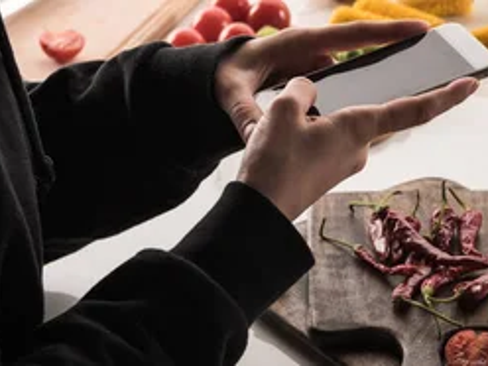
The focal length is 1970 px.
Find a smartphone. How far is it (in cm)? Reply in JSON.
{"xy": [396, 71], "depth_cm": 119.2}
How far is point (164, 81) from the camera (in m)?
1.12
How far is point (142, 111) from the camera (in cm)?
113.1
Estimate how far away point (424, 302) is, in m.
1.16
